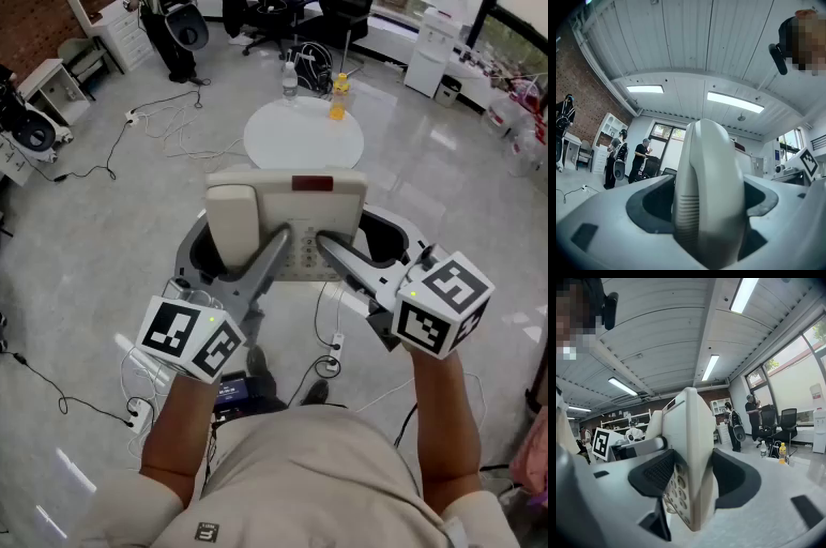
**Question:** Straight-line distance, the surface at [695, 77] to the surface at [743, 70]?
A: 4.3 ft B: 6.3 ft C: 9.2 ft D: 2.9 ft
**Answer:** D: 2.9 ft

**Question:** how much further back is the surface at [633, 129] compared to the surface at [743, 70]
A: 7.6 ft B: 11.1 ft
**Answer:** A: 7.6 ft

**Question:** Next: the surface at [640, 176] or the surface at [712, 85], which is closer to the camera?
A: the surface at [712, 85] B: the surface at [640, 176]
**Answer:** A: the surface at [712, 85]

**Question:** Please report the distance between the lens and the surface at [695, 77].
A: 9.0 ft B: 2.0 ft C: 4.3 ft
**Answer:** C: 4.3 ft

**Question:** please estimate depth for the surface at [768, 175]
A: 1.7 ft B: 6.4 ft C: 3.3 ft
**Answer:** B: 6.4 ft

